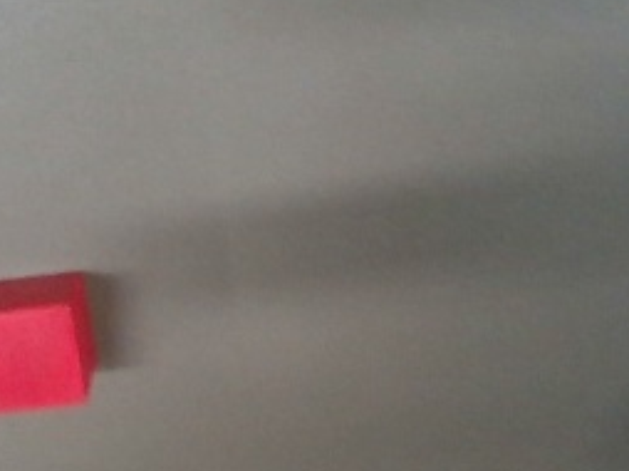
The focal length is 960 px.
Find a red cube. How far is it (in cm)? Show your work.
Position in the image: (30, 338)
Endpoints: (23, 277), (39, 408)
Size in pixels = √((39 − 23)² + (408 − 277)²) = 132 px
Physical size ≈ 4.5 cm
Depth = focal length × physical size ÷ size in pixels = 960 × 4.5 ÷ 132 = 32.7 cm
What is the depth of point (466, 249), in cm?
32.9
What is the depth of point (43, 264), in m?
0.334
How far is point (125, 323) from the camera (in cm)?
33.9
